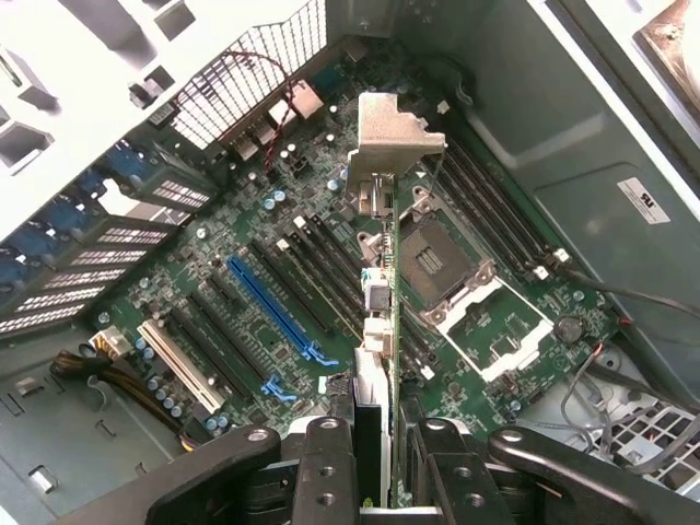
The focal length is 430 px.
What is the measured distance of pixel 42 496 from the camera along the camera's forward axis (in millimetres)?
211

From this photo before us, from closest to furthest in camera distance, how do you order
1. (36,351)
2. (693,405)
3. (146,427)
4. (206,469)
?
(206,469) → (36,351) → (146,427) → (693,405)

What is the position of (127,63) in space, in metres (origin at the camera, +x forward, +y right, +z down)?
(0.337, -0.175, -0.162)

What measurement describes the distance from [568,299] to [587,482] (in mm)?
286

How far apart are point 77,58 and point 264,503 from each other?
14.89 inches

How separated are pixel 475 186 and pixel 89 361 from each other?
299 mm

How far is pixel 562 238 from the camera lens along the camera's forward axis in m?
0.335

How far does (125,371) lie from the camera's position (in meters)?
0.323

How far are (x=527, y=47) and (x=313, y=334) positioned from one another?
23.4 cm

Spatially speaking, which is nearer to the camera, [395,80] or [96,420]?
[96,420]

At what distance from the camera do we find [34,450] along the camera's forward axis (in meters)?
0.224

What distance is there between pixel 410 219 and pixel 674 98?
24.3 centimetres

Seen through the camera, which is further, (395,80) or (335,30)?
(395,80)

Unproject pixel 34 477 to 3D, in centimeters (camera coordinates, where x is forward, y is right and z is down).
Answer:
(21.4, -15.8, 10.5)

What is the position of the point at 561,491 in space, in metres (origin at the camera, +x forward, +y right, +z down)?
(0.091, 0.046, 0.048)

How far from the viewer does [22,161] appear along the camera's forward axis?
0.303m

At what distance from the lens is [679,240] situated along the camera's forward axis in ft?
0.747

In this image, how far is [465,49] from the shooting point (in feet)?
0.904

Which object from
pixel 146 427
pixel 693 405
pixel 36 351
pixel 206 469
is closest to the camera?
pixel 206 469

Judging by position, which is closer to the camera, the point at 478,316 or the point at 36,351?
the point at 36,351

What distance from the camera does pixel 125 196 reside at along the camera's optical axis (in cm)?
22.4

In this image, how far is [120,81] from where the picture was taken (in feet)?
1.109

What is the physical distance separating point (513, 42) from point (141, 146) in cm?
20.5
